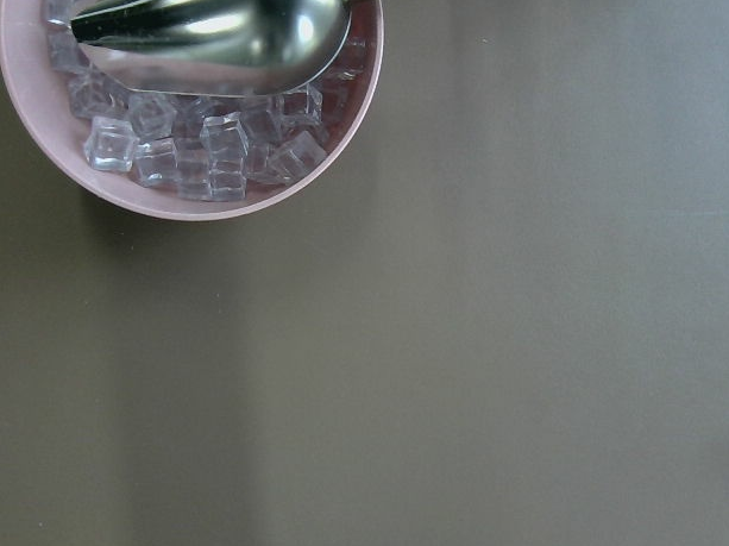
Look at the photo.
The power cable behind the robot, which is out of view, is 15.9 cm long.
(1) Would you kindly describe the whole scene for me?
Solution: A round pink container sits in the upper left, holding clear cubes that look like ice, with a shiny metal scoop resting on top. The rest of the view is a plain grey-brown surface with soft shadows and a paler sheen towards the right.
(2) is the surface at 332,63 behind the surface at 316,438 depth-wise
Answer yes or no.
Solution: No
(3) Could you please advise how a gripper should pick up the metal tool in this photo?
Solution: Grip it gently by its handle.
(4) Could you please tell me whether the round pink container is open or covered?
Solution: It is open.
(5) I need to know: is the metal scoop seen at 208,17 over 38 centimetres from the camera? Answer yes or no.
Solution: No
(6) whats closer to the camera the surface at 351,334 or the surface at 143,104
Solution: surface at 143,104
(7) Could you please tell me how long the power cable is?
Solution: 15.9 cm
